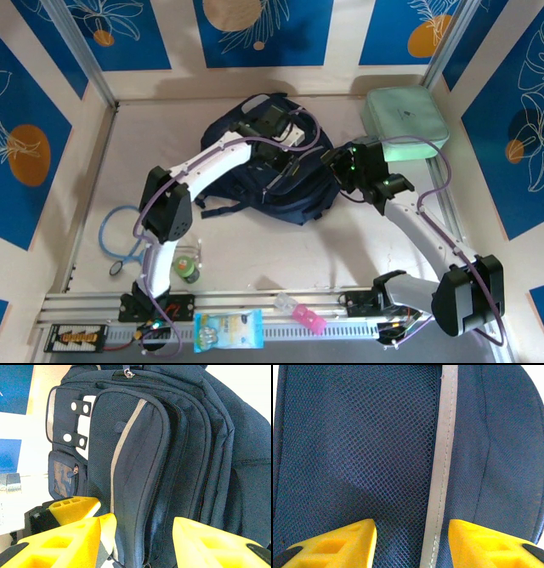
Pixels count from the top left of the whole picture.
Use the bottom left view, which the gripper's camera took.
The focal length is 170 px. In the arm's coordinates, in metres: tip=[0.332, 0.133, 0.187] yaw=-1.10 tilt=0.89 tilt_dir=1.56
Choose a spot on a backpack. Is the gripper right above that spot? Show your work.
Backpack: at (190, 428)
Where the gripper would land: (221, 491)
Offset right in the image ~ -0.030 m
Offset up in the image ~ 0.067 m
Image right, in the arm's axes = (cos(yaw), sin(yaw)) = (cos(-1.10), sin(-1.10)) = (0.454, -0.891)
Image up, in the arm's axes = (-sin(yaw), cos(yaw)) = (0.891, 0.454)
Move = offset right * image right + offset up * image up = -0.030 * (0.454, -0.891) + 0.067 * (0.891, 0.454) = (0.046, 0.057) m
Goal = tip + move = (0.332, 0.133) + (0.046, 0.057) = (0.378, 0.190) m
Length of the move = sqrt(0.046**2 + 0.057**2) = 0.073 m
Lined up (within 0.02 m)? 0.073 >= 0.02, so no
